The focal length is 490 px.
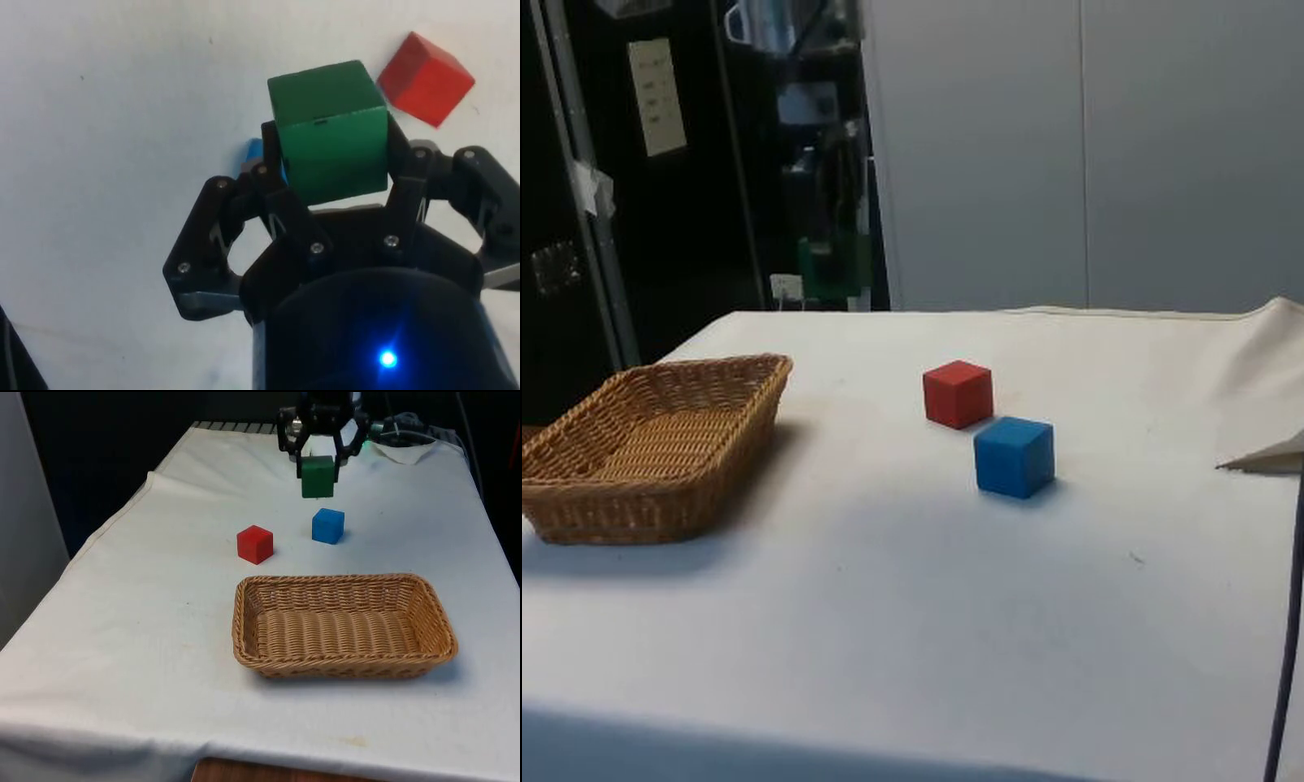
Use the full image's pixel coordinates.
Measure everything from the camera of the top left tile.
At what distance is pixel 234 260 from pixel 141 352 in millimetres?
211

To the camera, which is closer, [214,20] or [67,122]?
[214,20]

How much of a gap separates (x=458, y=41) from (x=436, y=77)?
63 mm

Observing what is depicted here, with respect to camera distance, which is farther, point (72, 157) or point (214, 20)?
point (72, 157)

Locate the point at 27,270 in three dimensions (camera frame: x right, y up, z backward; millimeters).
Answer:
(-263, -75, -560)

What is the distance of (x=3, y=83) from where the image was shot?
421 mm

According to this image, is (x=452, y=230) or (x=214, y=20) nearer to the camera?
(x=214, y=20)

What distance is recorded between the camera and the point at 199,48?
1.360 feet

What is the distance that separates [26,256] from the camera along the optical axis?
54.7 centimetres

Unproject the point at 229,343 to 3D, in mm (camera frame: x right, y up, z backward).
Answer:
(-44, -193, -681)

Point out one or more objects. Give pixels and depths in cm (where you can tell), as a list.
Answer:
- red block [425,79]: 39.4 cm
- blue block [254,155]
- green block [330,142]

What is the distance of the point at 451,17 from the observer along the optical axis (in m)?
0.41

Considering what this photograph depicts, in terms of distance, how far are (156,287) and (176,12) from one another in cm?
32.8

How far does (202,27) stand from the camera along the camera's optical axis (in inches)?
15.87

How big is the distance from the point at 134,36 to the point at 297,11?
0.13m

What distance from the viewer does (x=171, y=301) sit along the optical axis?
614mm

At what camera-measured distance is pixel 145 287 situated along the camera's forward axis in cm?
59.4

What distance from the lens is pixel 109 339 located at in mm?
651
